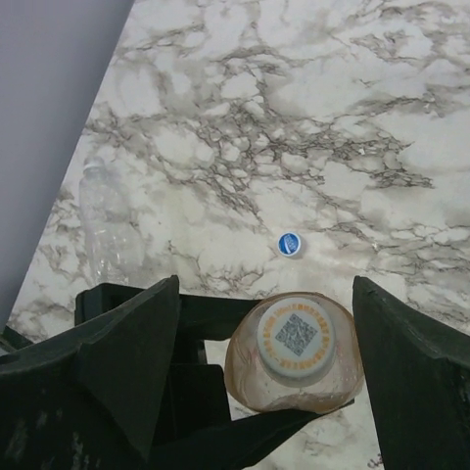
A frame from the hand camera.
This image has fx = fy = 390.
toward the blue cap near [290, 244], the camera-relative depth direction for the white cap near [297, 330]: farther
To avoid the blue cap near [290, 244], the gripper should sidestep left.
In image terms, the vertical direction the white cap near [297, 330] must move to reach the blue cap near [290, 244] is up.
